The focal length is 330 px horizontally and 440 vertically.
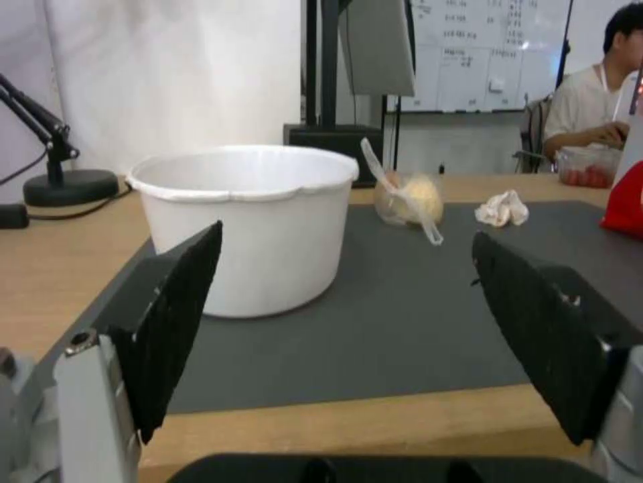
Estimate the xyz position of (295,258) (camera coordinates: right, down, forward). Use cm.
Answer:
(-2.2, 1.0, 28.4)

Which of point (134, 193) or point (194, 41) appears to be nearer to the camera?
point (134, 193)

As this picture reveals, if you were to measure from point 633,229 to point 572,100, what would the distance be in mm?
1864

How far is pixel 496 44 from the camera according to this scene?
285.1 centimetres

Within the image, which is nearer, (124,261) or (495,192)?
(124,261)

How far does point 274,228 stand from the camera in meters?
0.263

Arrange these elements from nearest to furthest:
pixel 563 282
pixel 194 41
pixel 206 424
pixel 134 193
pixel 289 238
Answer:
1. pixel 563 282
2. pixel 206 424
3. pixel 289 238
4. pixel 134 193
5. pixel 194 41

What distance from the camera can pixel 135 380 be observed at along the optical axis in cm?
7.8

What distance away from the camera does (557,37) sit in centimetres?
290.7

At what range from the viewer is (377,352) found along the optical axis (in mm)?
267

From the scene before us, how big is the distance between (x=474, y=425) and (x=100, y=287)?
0.361 metres

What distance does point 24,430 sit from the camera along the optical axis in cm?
6.8

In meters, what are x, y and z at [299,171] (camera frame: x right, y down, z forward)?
(-0.028, -0.071, 0.436)

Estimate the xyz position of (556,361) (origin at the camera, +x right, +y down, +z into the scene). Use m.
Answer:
(0.063, 0.024, 0.086)

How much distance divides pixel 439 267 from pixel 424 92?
2777 mm

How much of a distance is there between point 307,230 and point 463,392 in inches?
6.01

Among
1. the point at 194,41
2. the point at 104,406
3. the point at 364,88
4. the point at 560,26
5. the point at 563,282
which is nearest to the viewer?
the point at 104,406

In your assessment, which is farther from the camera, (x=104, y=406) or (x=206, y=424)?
(x=206, y=424)

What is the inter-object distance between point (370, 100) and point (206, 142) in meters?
2.418

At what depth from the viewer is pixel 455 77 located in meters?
2.867

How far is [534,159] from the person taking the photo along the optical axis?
2.102 metres

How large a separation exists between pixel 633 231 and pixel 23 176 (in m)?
1.173

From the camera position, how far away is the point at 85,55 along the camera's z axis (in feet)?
2.353
